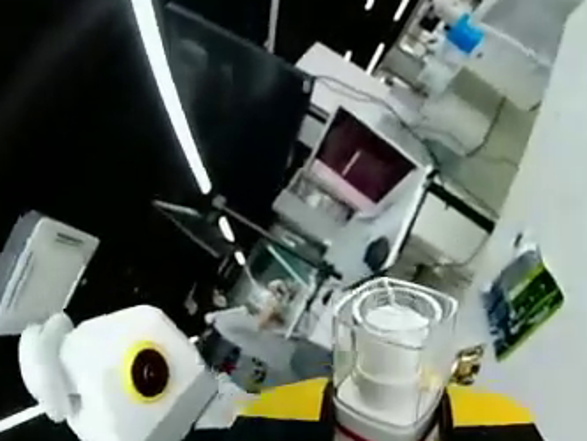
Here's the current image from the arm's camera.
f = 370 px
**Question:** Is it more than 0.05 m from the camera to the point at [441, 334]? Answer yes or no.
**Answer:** Yes

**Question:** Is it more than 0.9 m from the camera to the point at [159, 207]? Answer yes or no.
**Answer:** Yes

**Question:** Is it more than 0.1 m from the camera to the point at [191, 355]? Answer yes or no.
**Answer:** Yes

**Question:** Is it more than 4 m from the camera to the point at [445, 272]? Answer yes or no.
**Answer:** No

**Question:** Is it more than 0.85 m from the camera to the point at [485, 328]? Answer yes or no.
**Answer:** No

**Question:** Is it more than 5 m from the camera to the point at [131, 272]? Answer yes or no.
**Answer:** No

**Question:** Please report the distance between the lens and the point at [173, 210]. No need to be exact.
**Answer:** 1.5 m

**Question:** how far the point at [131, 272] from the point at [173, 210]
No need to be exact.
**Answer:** 2.9 m

